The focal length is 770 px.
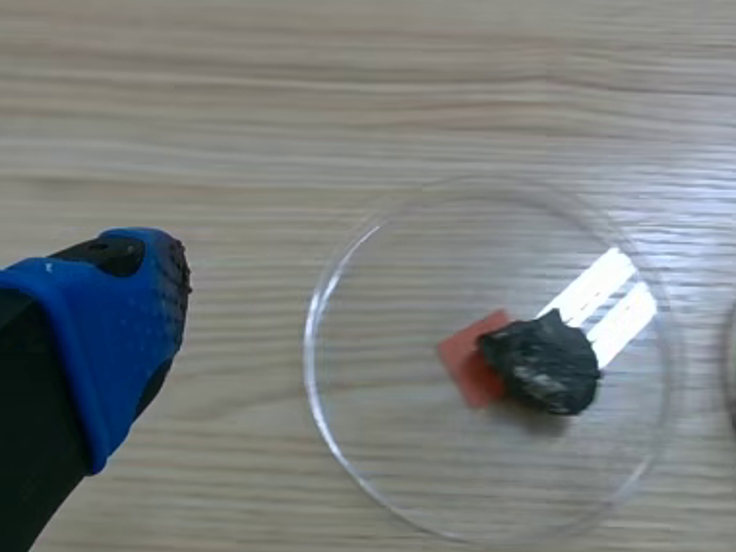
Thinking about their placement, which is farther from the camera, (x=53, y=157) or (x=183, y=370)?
(x=53, y=157)

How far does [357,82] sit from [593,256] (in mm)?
87

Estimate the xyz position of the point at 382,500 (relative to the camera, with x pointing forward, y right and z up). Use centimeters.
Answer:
(18.1, 0.4, -5.3)

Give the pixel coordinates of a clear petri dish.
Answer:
(487, 384)

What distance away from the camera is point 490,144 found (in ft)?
0.719

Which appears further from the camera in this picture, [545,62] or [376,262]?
[545,62]

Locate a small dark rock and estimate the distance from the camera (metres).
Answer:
(545, 363), 0.176 metres

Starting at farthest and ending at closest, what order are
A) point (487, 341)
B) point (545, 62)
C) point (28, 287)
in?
point (545, 62), point (487, 341), point (28, 287)

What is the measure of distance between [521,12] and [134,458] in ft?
0.565

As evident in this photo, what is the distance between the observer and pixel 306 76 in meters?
0.230

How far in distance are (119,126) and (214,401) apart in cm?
8.8

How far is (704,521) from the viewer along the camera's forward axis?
0.580ft

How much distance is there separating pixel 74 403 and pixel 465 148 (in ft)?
0.490

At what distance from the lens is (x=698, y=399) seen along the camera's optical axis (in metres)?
0.188

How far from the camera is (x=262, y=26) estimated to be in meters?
0.237

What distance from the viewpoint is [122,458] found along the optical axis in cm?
18.7

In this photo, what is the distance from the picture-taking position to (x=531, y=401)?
0.620 feet

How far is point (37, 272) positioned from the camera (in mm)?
90

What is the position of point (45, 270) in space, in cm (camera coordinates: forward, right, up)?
(9.1, -3.7, 0.1)
